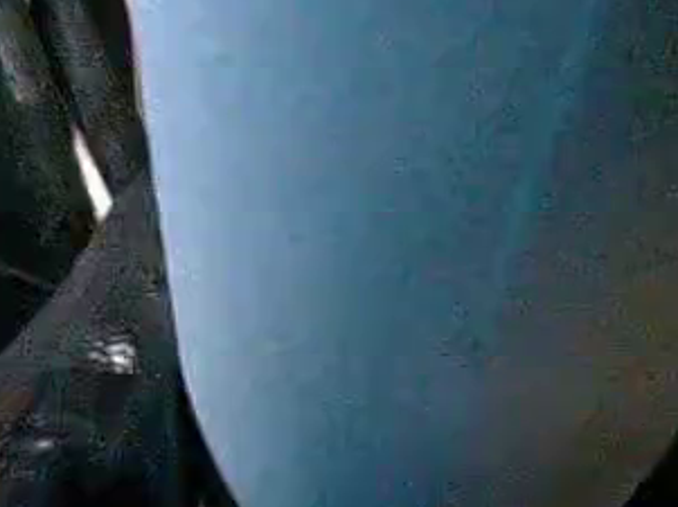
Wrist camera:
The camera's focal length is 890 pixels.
Compute the depth of the spot at pixel x=442, y=386 in camera coordinates.
a. 12 cm
b. 1 cm
c. 3 cm
d. 6 cm
d. 6 cm
how far is the spot at pixel x=654, y=82 from the spot at pixel x=399, y=267 in real life
a. 3 cm
b. 2 cm
b. 2 cm
Is the spot at pixel x=273, y=10 out past 7 cm from the camera?
a. Yes
b. No
b. No
Say the depth of the spot at pixel x=399, y=267.
a. 5 cm
b. 3 cm
c. 2 cm
d. 8 cm
a. 5 cm
